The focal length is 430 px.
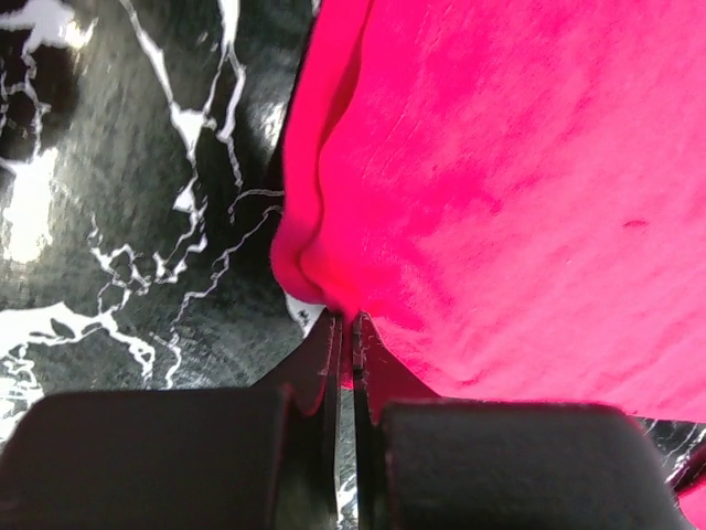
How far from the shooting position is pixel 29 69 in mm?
95

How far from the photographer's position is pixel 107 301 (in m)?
0.124

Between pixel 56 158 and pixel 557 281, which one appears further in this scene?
pixel 557 281

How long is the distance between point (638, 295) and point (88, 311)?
229 mm

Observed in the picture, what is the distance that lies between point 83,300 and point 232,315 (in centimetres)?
4.2

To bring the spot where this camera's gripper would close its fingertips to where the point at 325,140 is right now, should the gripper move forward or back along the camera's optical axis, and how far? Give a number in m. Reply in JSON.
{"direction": "back", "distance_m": 0.026}

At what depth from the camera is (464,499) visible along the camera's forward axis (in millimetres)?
38

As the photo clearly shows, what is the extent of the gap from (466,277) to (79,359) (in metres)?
0.133

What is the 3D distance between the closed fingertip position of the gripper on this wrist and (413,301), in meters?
0.027

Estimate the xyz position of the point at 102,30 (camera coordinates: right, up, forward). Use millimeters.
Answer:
(-57, 54, 97)

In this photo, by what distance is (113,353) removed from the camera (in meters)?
0.132

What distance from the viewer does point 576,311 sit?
7.72 inches

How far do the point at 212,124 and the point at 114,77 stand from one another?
2.4 centimetres

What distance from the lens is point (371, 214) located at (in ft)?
0.456

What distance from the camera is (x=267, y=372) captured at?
91 mm

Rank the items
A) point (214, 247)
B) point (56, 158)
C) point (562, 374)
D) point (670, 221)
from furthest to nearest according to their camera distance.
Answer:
point (562, 374) > point (670, 221) > point (214, 247) > point (56, 158)

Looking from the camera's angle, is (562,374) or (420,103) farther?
(562,374)

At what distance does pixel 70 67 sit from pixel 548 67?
13.5 cm

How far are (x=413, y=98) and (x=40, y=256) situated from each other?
11.2 centimetres

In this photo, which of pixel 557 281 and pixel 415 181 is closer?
pixel 415 181

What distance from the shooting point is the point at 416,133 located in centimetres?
13.2

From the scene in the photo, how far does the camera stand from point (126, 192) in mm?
113

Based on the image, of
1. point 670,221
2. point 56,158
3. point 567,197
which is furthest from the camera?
point 670,221

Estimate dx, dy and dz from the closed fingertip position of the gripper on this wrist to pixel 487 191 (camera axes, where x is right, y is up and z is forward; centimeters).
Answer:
(4.8, 4.6, 0.1)

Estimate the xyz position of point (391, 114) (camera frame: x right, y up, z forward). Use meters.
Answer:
(0.011, 0.046, 0.127)

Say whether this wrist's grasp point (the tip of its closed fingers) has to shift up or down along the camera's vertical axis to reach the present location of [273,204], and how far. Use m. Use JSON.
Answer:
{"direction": "up", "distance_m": 0.038}

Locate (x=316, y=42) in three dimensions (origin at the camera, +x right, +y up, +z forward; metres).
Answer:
(-0.010, 0.059, 0.112)
